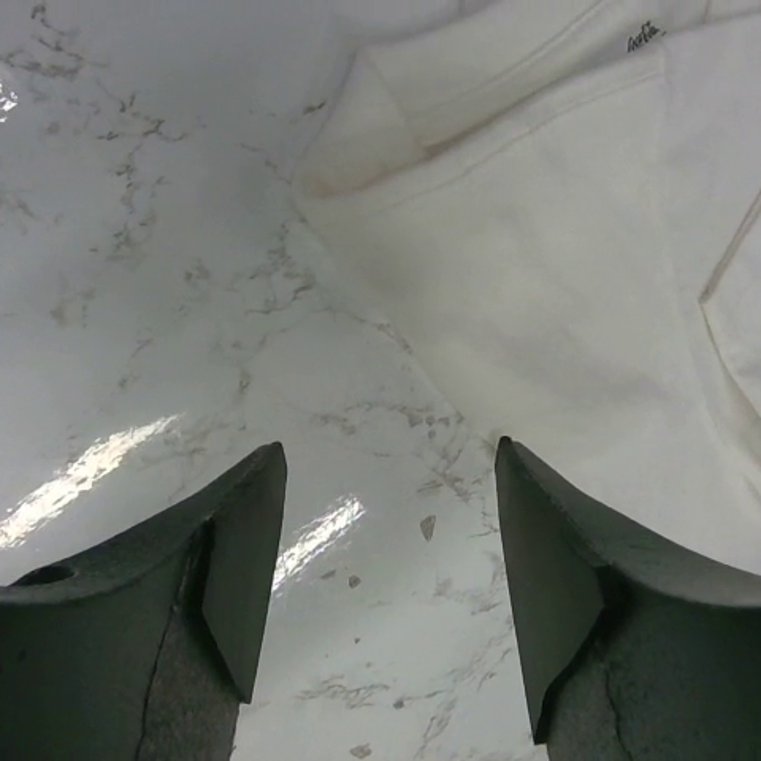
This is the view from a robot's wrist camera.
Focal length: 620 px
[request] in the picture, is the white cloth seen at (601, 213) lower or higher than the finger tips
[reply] The white cloth seen at (601, 213) is higher in the picture.
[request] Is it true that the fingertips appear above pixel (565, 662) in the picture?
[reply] Yes.
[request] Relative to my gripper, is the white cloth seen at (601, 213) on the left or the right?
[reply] That's right.
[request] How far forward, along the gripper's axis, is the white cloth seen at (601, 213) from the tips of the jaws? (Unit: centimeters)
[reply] About 10.9 cm, forward only.
